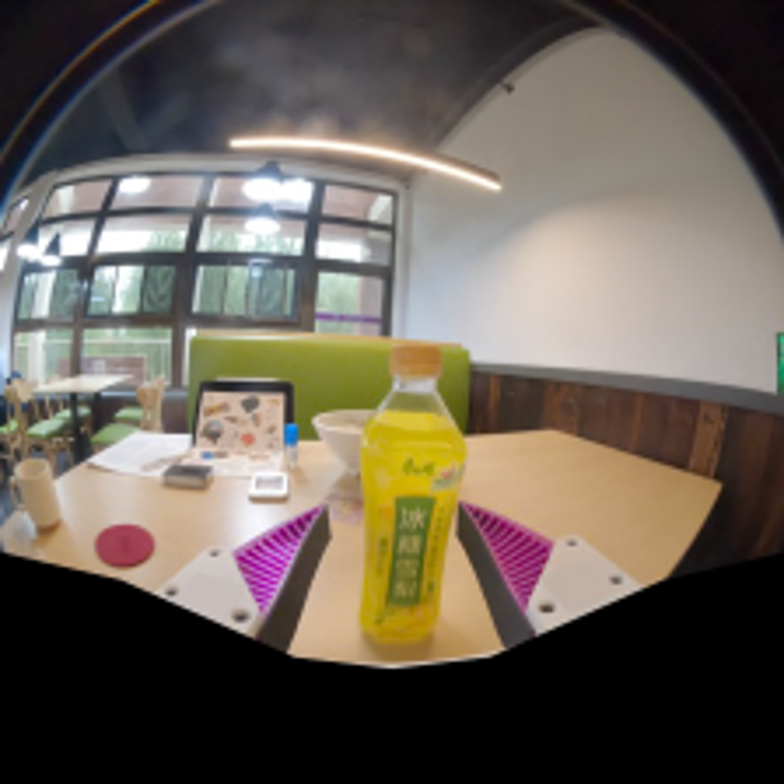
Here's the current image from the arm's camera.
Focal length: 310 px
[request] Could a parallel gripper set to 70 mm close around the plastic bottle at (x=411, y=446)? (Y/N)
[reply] Y
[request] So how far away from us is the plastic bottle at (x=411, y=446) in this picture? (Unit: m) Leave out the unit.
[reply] 0.157
